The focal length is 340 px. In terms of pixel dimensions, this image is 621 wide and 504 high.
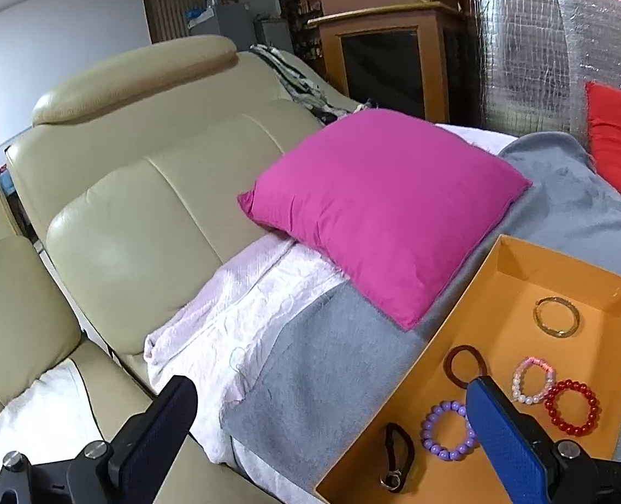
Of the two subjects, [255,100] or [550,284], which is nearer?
[550,284]

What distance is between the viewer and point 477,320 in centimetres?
35.3

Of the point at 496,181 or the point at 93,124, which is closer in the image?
the point at 496,181

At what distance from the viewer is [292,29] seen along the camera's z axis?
4.78 meters

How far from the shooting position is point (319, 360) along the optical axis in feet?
1.22

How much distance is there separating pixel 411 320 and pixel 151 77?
0.70 metres

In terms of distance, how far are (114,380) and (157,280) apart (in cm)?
18.6

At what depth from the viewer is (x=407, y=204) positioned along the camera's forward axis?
1.389 feet

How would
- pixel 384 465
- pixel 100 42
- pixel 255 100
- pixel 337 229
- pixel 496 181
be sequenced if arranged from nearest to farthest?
pixel 384 465 → pixel 337 229 → pixel 496 181 → pixel 255 100 → pixel 100 42

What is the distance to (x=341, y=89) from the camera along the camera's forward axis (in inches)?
42.95

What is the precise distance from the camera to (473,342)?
33.0cm

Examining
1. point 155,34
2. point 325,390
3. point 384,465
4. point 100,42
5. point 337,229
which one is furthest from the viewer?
point 155,34

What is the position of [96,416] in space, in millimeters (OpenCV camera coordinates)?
(-306, 220, 356)

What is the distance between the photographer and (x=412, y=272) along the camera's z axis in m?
0.37

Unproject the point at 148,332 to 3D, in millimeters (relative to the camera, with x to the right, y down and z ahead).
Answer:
(-267, 126, 492)

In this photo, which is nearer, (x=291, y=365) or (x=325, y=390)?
(x=325, y=390)

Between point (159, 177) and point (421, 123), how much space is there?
48.0 cm

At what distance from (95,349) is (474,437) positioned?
652mm

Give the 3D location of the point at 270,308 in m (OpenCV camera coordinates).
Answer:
(-0.057, 0.079, 0.468)

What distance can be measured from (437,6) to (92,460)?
1.09 meters

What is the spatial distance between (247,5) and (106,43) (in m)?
2.03

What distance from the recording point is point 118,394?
41.9 cm

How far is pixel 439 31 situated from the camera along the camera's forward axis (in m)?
0.78
